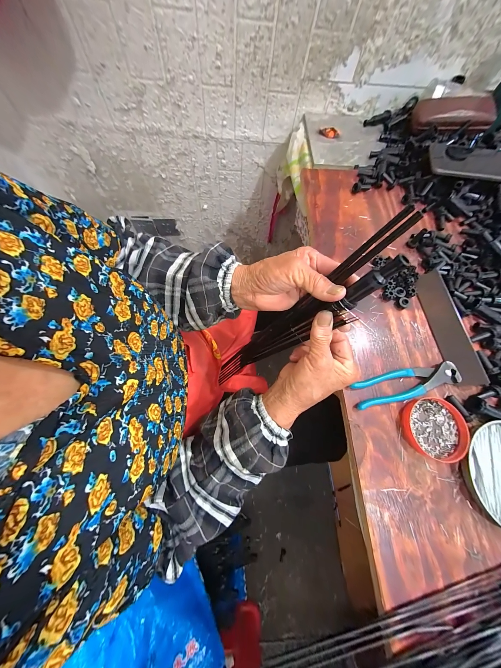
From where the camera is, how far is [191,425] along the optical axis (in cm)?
33.3

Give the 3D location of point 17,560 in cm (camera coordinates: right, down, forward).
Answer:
(-12.1, 11.8, 11.0)

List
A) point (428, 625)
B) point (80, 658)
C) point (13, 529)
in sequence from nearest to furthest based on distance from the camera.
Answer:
1. point (13, 529)
2. point (428, 625)
3. point (80, 658)

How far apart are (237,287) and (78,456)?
207 millimetres

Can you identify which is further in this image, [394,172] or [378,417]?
[394,172]

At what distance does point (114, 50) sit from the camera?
0.445m

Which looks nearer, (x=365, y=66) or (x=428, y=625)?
(x=428, y=625)

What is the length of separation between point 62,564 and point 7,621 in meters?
0.024

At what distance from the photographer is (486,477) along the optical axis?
0.903 feet

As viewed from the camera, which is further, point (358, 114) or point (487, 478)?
point (358, 114)

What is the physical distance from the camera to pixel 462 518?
0.875ft

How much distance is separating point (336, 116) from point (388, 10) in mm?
164

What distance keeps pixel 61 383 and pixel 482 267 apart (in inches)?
24.71

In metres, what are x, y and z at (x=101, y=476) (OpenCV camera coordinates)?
(-0.109, 0.105, 0.155)

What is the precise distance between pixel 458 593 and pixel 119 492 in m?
0.393

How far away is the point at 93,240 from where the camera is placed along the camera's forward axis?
0.216 meters

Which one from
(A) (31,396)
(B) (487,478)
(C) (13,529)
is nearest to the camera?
(C) (13,529)

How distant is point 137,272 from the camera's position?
262 millimetres

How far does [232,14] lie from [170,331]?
63.5 cm

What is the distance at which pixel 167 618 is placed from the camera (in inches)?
20.01

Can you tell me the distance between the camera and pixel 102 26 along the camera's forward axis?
41.6cm

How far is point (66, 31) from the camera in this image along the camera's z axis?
421 millimetres

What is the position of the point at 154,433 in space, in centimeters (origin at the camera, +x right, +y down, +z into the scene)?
(-9.5, 9.9, 21.0)
